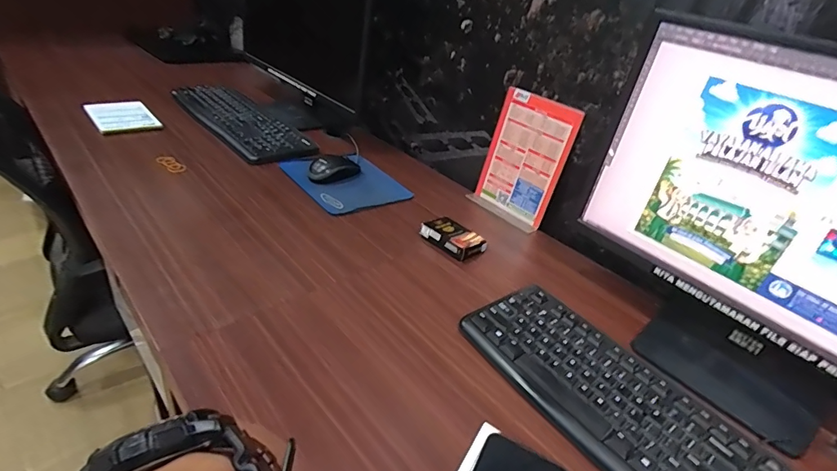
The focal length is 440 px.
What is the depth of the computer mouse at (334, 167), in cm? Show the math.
Opposite edges: (308, 169), (360, 169)
Real size ≈ 9.7 cm
Size in pixels = 360 - 308 = 52 px
Distance from the camera = focal length × real size / size in pixels = 440 × 9.7 / 52 = 82.1 cm
